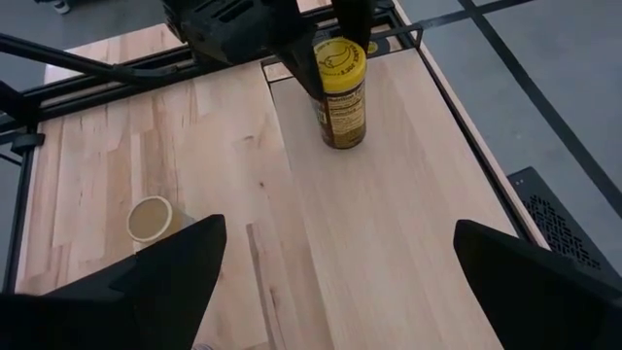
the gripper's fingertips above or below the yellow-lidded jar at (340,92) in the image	below
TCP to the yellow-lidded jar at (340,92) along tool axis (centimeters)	17
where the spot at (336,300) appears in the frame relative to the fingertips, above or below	below
